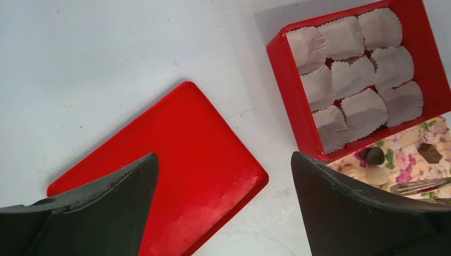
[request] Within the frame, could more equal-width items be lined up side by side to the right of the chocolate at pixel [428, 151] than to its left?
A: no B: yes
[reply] A
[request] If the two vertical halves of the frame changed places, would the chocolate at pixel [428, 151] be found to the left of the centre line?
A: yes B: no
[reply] A
